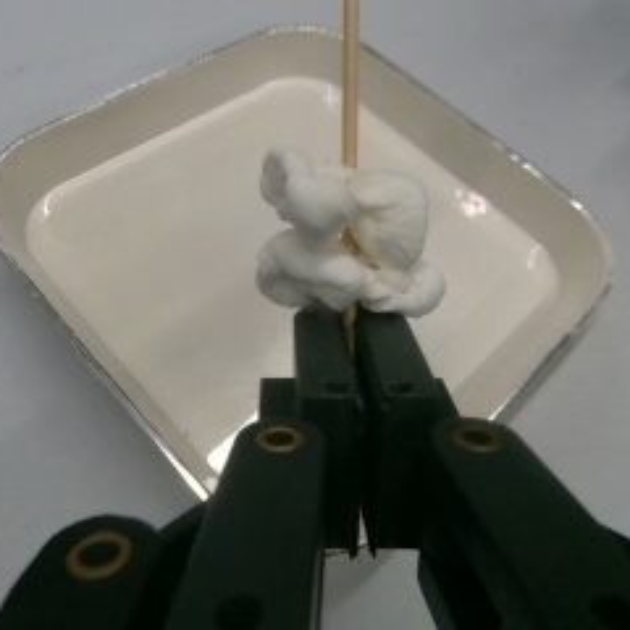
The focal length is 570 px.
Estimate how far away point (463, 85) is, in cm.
24.2
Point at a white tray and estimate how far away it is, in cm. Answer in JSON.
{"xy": [129, 219], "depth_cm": 17.9}
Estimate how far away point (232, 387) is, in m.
0.15
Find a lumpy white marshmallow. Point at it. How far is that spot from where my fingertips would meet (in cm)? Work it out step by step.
Where the fingertips would meet: pixel (335, 353), depth ≈ 11.4 cm
Lumpy white marshmallow: pixel (326, 200), depth ≈ 9.3 cm
Forward = object depth - fingertip depth = 9.3 - 11.4 = -2.1 cm
Right of the fingertips ≈ -0.3 cm
Down from the fingertips ≈ -2.6 cm
Distance = √(forward² + right² + down²) = √((-2.1)² + (-0.3)² + (-2.6)²) = 3.4 cm
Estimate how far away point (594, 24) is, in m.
0.28
